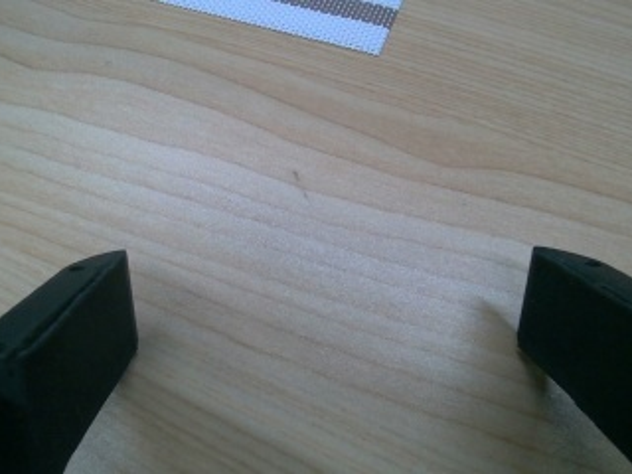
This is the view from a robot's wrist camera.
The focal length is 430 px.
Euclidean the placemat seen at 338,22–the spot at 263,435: 13.3 centimetres
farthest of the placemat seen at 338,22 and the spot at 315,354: the placemat seen at 338,22
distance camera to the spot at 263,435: 8.9 centimetres
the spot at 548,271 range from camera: 8.1 centimetres
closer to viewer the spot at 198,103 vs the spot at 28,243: the spot at 28,243
